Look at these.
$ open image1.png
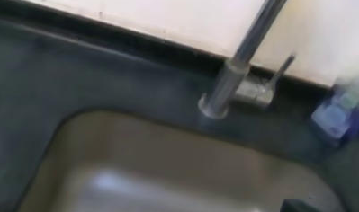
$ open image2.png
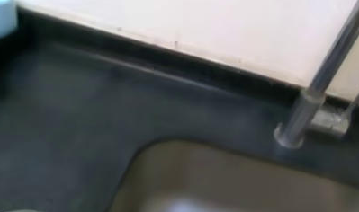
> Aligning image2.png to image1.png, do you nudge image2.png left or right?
left
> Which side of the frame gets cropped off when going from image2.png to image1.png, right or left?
left
